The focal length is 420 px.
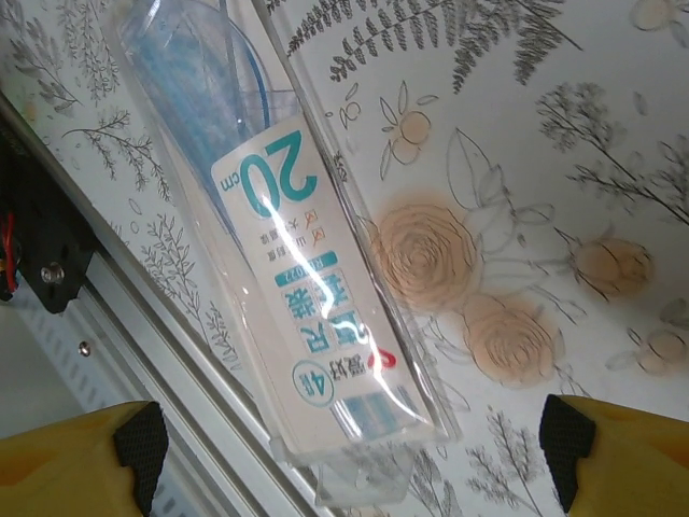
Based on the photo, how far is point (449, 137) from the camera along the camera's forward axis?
0.134 metres

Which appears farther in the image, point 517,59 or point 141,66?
point 141,66

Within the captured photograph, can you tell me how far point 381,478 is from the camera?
0.563 ft

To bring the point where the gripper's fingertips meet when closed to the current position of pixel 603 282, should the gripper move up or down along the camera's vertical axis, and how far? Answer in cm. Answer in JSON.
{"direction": "up", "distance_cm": 2.9}

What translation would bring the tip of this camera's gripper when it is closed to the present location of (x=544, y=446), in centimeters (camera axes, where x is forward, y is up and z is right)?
(0.0, -0.7, 4.3)

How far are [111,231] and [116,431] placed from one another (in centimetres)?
18.8

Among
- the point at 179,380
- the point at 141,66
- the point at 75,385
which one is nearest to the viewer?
the point at 141,66

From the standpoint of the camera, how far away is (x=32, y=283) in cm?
27.1

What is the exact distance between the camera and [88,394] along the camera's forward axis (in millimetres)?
278

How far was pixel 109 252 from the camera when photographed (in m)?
0.240

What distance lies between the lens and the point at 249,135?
170mm

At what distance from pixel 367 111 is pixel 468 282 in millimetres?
68

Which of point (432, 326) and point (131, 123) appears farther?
point (131, 123)

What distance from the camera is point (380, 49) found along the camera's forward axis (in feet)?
0.458

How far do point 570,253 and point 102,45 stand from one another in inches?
9.13

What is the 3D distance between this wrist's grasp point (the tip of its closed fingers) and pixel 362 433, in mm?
84

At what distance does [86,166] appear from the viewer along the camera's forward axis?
0.234 m

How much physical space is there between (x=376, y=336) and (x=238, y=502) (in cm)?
13.9

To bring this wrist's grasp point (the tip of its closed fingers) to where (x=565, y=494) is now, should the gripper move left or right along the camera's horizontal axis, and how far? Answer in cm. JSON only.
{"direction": "right", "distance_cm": 4.4}

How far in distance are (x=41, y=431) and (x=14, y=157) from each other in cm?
25.0

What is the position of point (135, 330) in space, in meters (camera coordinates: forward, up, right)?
(0.242, -0.042, -0.123)

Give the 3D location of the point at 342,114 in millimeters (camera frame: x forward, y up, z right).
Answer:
(151, 51, -2)

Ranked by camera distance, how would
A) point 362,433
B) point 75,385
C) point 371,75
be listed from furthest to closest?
point 75,385 > point 362,433 > point 371,75

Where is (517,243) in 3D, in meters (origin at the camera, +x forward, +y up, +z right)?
(0.130, 0.004, 0.053)

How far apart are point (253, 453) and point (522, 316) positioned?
15.1cm

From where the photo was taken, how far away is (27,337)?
1.016ft

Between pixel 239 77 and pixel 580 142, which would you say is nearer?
pixel 580 142
